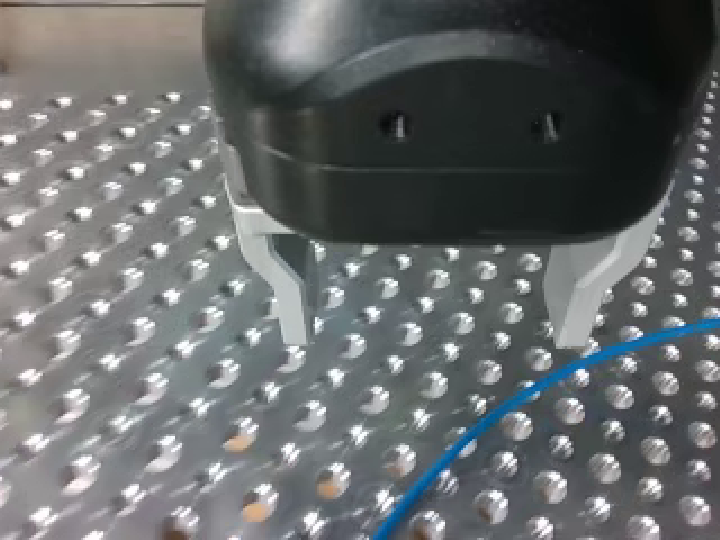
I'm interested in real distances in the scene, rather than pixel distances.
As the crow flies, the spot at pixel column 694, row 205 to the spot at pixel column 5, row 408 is 27 cm.
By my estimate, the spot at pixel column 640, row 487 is 20 cm from the camera.
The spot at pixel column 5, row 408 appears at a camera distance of 18 cm.
